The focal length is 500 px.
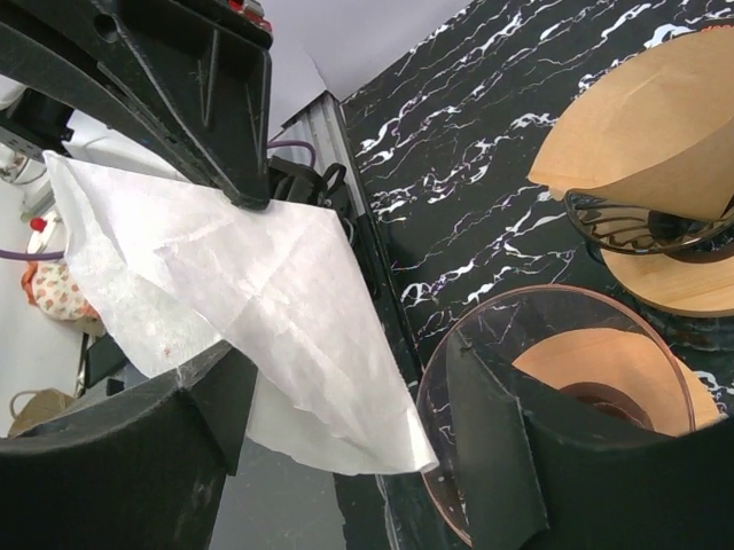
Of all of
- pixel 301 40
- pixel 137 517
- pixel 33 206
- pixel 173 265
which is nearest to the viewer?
pixel 137 517

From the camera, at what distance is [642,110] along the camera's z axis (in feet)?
0.901

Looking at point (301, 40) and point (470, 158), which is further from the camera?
point (301, 40)

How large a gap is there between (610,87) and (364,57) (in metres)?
0.547

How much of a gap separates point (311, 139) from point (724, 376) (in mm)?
621

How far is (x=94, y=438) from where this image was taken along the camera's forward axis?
0.221 feet

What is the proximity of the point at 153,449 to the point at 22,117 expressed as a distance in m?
0.534

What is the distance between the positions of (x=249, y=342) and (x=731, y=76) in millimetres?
257

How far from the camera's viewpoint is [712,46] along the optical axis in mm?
238

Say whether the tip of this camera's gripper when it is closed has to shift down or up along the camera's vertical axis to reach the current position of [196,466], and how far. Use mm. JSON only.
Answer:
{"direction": "down", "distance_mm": 17}

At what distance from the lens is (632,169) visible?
285mm

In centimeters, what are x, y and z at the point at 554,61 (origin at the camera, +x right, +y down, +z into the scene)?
(21.0, -24.0, 55.4)

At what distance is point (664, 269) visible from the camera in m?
0.297

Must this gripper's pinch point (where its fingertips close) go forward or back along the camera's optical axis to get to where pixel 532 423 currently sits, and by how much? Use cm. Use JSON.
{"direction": "back", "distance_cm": 7.3}

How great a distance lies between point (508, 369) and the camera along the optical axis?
0.107m

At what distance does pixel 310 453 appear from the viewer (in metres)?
0.147

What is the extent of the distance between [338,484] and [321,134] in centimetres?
50.6

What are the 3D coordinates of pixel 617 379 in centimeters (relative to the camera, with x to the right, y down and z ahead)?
(13.2, 5.5, 25.7)

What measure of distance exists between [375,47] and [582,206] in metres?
0.558

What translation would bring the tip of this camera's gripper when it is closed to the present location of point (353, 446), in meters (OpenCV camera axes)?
(0.002, 0.033, 0.001)

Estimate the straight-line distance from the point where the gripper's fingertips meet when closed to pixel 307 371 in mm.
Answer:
16

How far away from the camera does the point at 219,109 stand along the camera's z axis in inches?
7.68

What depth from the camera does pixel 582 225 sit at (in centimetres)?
28.4

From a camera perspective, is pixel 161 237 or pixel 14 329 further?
pixel 14 329

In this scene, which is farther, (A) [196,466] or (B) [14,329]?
(B) [14,329]

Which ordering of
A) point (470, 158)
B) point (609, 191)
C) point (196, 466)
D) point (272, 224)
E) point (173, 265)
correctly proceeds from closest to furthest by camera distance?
point (196, 466) < point (173, 265) < point (272, 224) < point (609, 191) < point (470, 158)

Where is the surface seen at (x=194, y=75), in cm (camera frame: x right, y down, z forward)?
(-6.8, -7.9, 19.7)
